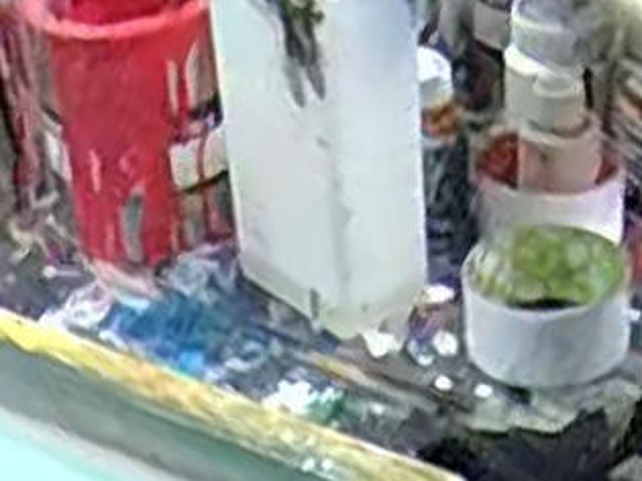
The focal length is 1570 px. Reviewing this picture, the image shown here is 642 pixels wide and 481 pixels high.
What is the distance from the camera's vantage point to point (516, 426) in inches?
29.81

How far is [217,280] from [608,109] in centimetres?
23.7

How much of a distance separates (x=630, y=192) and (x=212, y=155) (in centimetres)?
23.4

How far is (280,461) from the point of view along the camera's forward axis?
66.2 cm

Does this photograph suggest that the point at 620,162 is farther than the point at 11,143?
No

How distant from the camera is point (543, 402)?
772 millimetres

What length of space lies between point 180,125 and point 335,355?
0.520ft

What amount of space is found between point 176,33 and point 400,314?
19.1cm

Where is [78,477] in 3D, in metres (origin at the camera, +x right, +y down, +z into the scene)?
(-0.111, 0.109, 0.715)

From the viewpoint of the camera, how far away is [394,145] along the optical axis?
0.794 meters

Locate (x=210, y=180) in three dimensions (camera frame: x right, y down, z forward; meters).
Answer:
(-0.062, -0.034, 0.895)

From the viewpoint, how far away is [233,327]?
85.8 cm

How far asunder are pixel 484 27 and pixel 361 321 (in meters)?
0.260

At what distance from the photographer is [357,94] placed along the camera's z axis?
0.755 m

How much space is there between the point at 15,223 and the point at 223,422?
0.332m

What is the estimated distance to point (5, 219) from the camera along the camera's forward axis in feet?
3.176

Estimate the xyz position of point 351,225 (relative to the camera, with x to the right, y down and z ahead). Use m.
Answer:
(0.015, -0.007, 0.794)

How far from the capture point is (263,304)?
33.80 inches

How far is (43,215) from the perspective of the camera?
961 millimetres
